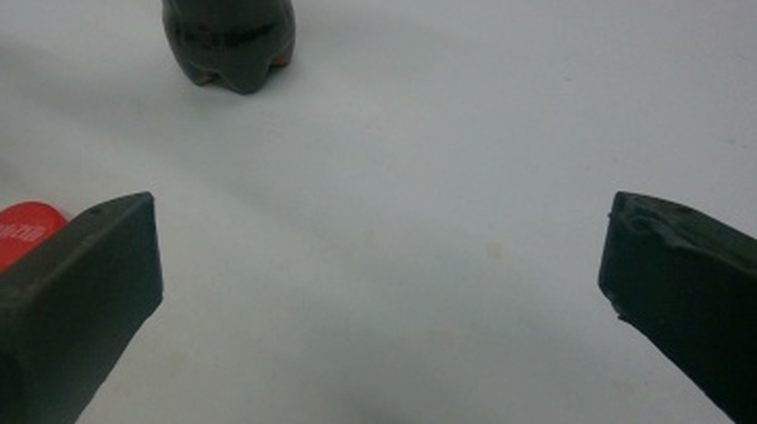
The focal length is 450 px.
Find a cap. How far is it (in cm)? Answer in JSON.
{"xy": [19, 233], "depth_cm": 16.1}
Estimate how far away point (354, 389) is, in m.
0.142
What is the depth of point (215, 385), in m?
0.143
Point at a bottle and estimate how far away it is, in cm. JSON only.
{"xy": [227, 23], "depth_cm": 19.2}
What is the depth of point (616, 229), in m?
0.080
